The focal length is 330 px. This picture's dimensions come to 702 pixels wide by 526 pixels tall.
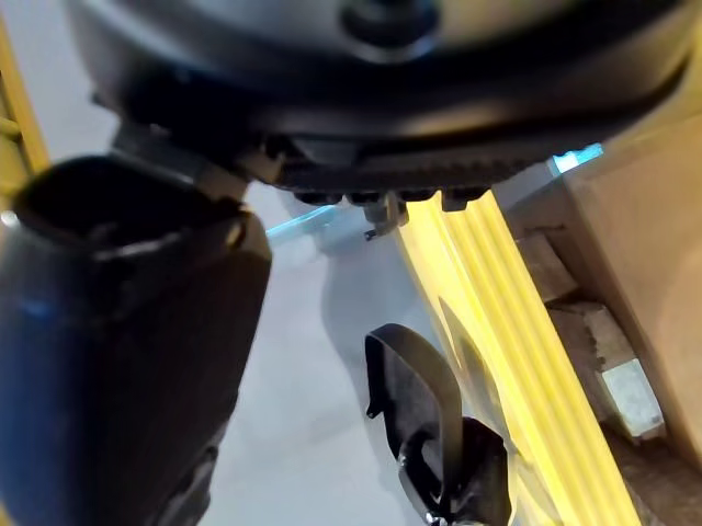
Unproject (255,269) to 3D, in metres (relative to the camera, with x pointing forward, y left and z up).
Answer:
(0.061, 0.019, 0.000)

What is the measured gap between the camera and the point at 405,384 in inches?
14.72

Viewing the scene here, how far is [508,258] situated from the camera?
0.241 metres

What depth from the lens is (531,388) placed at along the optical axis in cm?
24.9

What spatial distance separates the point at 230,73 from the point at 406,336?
342 mm

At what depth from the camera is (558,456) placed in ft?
0.823

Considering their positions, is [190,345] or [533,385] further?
[533,385]

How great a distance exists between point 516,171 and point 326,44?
0.139 ft

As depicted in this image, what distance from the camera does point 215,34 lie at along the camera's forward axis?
4.2 centimetres

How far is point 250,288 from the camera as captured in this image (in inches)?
2.40

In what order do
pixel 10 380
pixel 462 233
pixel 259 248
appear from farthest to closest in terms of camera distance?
pixel 462 233 > pixel 259 248 > pixel 10 380

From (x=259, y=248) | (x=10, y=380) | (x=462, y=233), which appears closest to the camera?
(x=10, y=380)

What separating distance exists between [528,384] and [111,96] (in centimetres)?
28.2

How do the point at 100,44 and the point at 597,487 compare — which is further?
the point at 597,487

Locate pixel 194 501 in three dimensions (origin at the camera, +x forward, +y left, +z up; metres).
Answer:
(0.067, 0.034, -0.048)

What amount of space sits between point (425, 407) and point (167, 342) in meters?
0.348

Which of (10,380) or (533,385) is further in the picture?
(533,385)

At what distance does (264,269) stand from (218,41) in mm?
37

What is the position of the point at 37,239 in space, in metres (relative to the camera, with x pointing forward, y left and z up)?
(0.038, 0.038, 0.003)

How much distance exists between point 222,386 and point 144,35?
5.6cm

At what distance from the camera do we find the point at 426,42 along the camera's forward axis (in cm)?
4.4

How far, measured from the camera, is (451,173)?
64 mm

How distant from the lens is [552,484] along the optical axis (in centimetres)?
25.6
